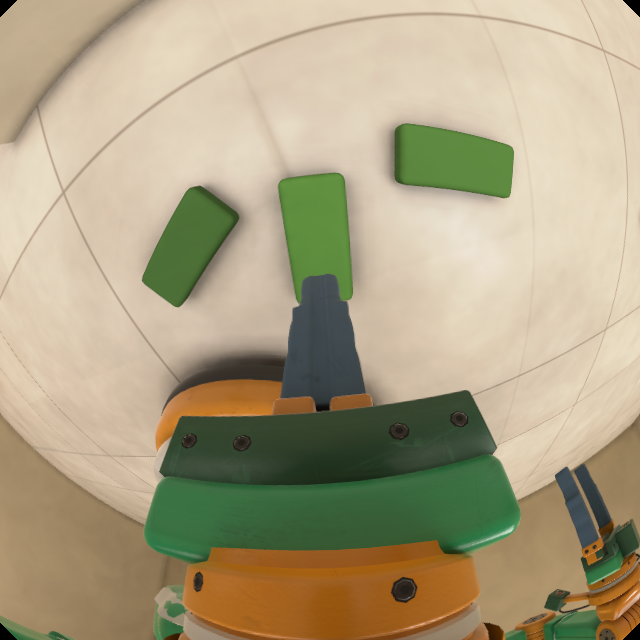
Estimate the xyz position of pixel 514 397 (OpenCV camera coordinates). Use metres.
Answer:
(0.427, 0.170, 0.457)

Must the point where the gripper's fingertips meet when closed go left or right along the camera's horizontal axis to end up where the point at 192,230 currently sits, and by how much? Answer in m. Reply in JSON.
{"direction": "left", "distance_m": 0.133}

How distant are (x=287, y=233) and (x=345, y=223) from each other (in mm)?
58

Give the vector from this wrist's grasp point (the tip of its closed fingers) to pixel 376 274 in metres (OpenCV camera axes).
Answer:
(0.067, -0.034, 0.143)

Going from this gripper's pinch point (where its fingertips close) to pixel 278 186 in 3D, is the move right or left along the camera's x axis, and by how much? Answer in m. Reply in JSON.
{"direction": "left", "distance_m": 0.040}

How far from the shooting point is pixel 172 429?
1.000 feet

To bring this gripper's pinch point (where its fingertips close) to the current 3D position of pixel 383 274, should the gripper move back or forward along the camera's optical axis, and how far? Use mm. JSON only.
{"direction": "forward", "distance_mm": 143}

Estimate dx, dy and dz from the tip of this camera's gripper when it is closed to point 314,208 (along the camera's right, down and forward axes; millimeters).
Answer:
(-6, -85, 71)

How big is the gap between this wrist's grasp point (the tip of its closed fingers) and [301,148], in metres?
0.169

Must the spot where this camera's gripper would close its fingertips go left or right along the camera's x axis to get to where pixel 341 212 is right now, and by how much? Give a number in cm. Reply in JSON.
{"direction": "right", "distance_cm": 2.0}

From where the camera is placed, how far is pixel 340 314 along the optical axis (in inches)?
4.70

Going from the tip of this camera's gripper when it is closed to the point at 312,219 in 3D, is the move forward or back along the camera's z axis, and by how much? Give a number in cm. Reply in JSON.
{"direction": "forward", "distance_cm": 7.7}

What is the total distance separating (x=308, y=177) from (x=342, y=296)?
0.131 meters

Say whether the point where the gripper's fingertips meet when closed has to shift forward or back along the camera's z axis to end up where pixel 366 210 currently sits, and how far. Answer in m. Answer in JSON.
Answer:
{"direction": "forward", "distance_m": 0.102}

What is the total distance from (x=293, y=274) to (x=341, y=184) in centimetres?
10.6

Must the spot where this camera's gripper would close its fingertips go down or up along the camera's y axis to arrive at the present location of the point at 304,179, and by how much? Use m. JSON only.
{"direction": "up", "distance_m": 0.110}

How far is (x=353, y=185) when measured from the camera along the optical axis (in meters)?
0.254

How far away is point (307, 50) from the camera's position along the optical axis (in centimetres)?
17.0

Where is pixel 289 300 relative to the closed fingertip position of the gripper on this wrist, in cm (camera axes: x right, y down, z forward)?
(-3.8, -0.3, 16.0)

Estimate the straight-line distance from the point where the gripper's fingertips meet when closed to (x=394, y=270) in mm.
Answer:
170
